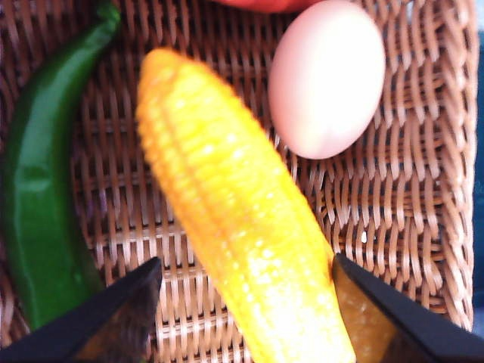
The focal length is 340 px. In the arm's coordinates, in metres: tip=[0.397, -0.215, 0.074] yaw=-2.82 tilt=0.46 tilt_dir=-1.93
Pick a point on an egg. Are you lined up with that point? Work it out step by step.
Egg: pixel (327, 79)
Spot straight below the gripper: (250, 264)
Gap right in the image ≈ 0.029 m
Gap up in the image ≈ 0.067 m
Image right, in the arm's axes = (cos(yaw), sin(yaw)) = (cos(-2.82), sin(-2.82)) = (-0.949, -0.316)
Image up, in the arm's axes = (-sin(yaw), cos(yaw)) = (0.316, -0.949)
Move = gap right · image right + gap up · image up = 0.029 · (-0.949, -0.316) + 0.067 · (0.316, -0.949) = (-0.006, -0.073) m
New position = tip + move = (0.397, -0.215) + (-0.006, -0.073) = (0.391, -0.288) m
Distance to move = √((-0.006)² + (-0.073)²) = 0.073 m
Lined up (within 0.02 m)? 0.073 ≥ 0.02, so no
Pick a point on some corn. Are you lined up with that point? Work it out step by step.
Corn: pixel (242, 228)
Spot straight below the gripper: (250, 264)
Gap right in the image ≈ -0.008 m
Gap up in the image ≈ 0.015 m
Image right, in the arm's axes = (cos(yaw), sin(yaw)) = (cos(-2.82), sin(-2.82)) = (-0.949, -0.316)
Image up, in the arm's axes = (-sin(yaw), cos(yaw)) = (0.316, -0.949)
Move = gap right · image right + gap up · image up = -0.008 · (-0.949, -0.316) + 0.015 · (0.316, -0.949) = (0.012, -0.012) m
New position = tip + move = (0.397, -0.215) + (0.012, -0.012) = (0.409, -0.227) m
Distance to move = √(0.012² + (-0.012)²) = 0.017 m
Lined up (within 0.02 m)? 0.017 < 0.02, so yes
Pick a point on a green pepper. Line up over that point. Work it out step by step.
Green pepper: pixel (38, 197)
Spot straight below the gripper: (250, 264)
Gap right in the image ≈ -0.070 m
Gap up in the image ≈ 0.025 m
Image right, in the arm's axes = (cos(yaw), sin(yaw)) = (cos(-2.82), sin(-2.82)) = (-0.949, -0.316)
Image up, in the arm's axes = (-sin(yaw), cos(yaw)) = (0.316, -0.949)
Move = gap right · image right + gap up · image up = -0.070 · (-0.949, -0.316) + 0.025 · (0.316, -0.949) = (0.074, -0.002) m
New position = tip + move = (0.397, -0.215) + (0.074, -0.002) = (0.471, -0.217) m
Distance to move = √(0.074² + (-0.002)²) = 0.074 m
Lined up before moving (within 0.02 m)? 0.074 ≥ 0.02, so no
